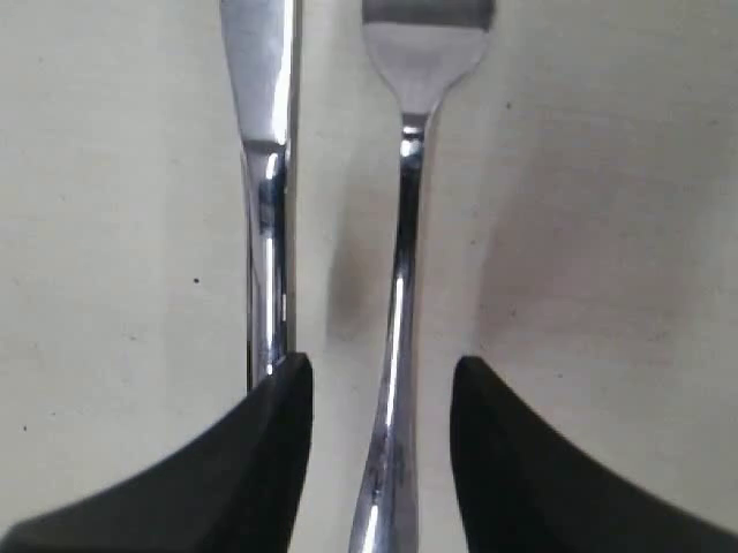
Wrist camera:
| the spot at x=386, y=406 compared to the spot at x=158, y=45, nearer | spot at x=158, y=45 |
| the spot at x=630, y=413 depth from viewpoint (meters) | 0.136 |
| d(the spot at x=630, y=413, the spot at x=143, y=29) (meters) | 0.139 |
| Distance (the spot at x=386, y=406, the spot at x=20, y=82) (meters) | 0.115 |
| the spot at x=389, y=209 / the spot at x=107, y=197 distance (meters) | 0.067 |
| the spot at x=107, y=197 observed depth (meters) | 0.136 |
